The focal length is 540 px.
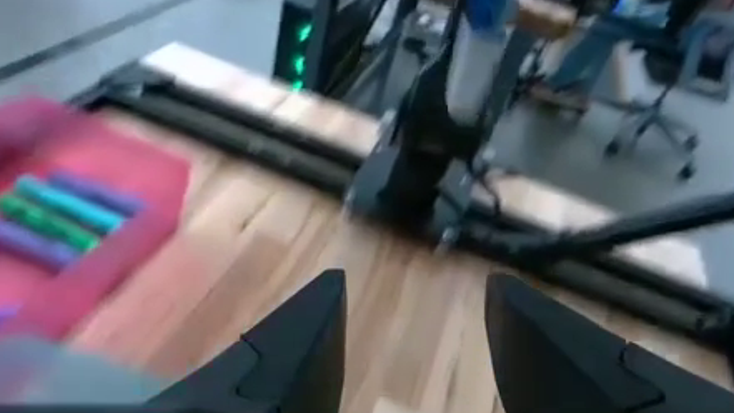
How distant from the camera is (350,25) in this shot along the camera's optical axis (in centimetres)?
185.4

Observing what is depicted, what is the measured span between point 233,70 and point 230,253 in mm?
338

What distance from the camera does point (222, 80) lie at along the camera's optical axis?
2.299 feet

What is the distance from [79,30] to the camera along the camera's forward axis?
231.1 centimetres

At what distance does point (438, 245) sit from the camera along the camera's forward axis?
22.07 inches

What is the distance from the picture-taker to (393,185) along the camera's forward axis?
1.809ft

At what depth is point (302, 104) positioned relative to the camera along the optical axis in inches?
27.97

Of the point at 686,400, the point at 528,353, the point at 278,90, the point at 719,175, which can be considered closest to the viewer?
the point at 686,400

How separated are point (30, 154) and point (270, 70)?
200.1 centimetres

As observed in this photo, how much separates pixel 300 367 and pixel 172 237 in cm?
45.7

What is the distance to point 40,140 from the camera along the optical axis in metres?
0.517

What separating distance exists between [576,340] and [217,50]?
8.484 ft

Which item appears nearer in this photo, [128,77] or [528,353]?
[528,353]

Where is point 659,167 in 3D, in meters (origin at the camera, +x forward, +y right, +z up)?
(2.525, 1.394, 0.186)

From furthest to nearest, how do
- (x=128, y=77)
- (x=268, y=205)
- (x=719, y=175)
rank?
(x=719, y=175)
(x=128, y=77)
(x=268, y=205)

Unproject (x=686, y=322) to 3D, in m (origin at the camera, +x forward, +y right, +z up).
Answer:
(0.537, 0.324, -0.117)

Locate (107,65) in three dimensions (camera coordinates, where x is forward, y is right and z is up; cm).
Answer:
(215.7, -103.4, 56.1)

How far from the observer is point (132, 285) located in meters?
0.441

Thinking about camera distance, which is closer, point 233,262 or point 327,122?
point 233,262

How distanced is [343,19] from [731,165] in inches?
86.54

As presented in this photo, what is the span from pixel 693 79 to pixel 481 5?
238.9 cm

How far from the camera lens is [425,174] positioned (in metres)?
0.540

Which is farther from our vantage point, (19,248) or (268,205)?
(268,205)
